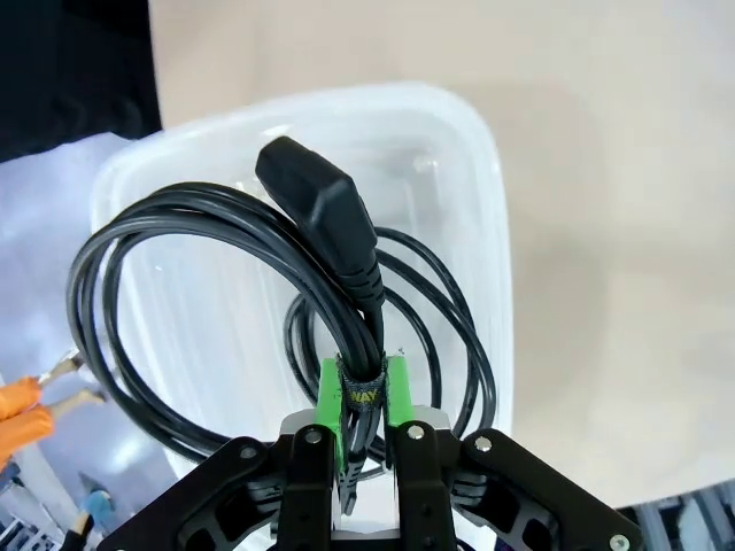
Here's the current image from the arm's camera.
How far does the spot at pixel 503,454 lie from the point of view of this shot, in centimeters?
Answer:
around 9.5 cm
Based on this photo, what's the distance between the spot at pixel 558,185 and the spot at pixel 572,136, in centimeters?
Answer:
around 3.4 cm
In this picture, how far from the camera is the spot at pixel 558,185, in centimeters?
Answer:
around 24.8 cm
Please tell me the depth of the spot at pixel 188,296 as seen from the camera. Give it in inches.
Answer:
around 10.4 in
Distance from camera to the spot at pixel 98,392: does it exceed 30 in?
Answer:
yes
